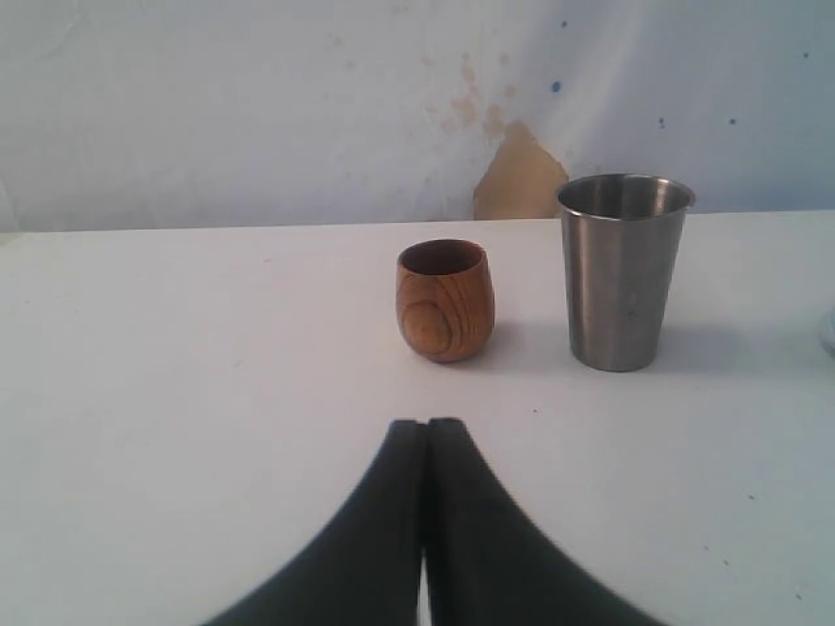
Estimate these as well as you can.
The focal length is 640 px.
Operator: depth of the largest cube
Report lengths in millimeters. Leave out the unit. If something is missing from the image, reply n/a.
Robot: n/a
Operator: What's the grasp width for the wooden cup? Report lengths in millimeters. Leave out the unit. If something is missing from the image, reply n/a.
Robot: 69
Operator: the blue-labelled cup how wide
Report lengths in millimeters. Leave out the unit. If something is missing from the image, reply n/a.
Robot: n/a
